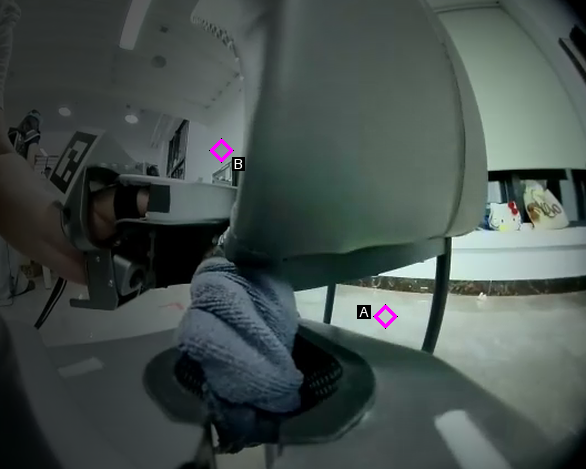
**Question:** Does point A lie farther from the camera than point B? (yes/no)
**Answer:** no

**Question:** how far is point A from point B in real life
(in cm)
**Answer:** 296 cm

